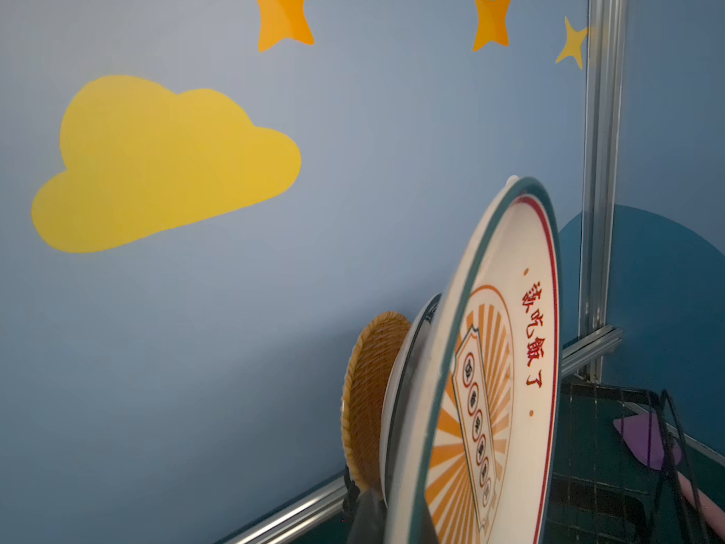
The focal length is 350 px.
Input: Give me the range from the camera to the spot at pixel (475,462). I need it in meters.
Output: Approximately 0.146 meters.
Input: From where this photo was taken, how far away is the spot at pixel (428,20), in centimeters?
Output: Roughly 42.0 centimeters from the viewpoint.
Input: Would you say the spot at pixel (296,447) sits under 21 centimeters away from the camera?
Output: no
